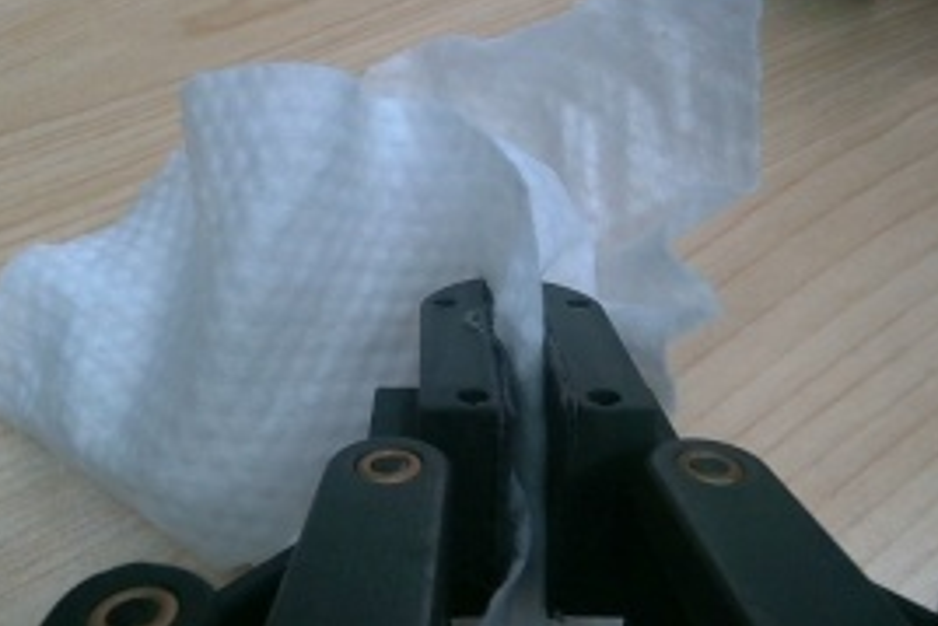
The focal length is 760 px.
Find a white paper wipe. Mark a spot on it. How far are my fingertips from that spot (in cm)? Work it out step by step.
Where the fingertips would meet: pixel (499, 372), depth ≈ 11.4 cm
White paper wipe: pixel (190, 340), depth ≈ 9.9 cm
Forward = object depth - fingertip depth = 9.9 - 11.4 = -1.5 cm
Right of the fingertips ≈ -4.1 cm
Down from the fingertips ≈ -0.5 cm
Straight-line distance = √(forward² + right² + down²) = √((-1.5)² + (-4.1)² + (-0.5)²) = 4.4 cm
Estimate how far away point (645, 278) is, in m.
0.115
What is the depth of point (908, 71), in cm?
17.0
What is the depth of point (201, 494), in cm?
9.4
